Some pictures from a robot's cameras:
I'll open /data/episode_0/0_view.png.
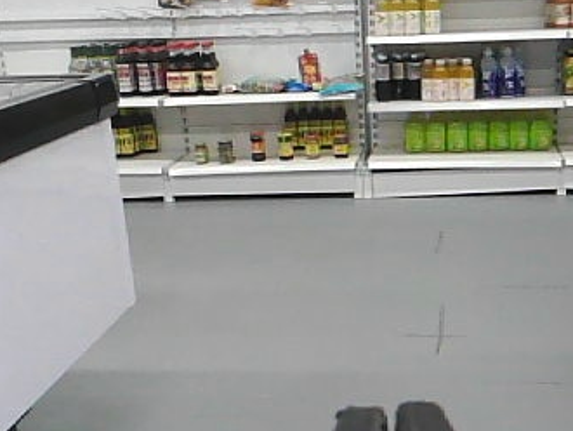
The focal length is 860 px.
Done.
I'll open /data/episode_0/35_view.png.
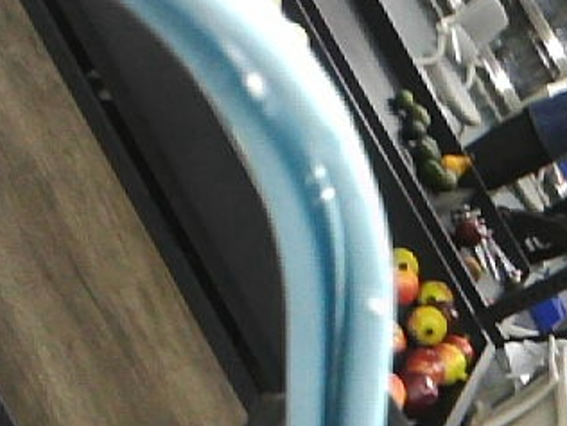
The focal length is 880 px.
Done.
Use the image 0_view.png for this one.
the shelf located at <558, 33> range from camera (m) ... 3.73
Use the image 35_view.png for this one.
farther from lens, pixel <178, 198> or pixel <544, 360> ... pixel <544, 360>
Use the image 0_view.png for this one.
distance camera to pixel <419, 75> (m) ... 3.98
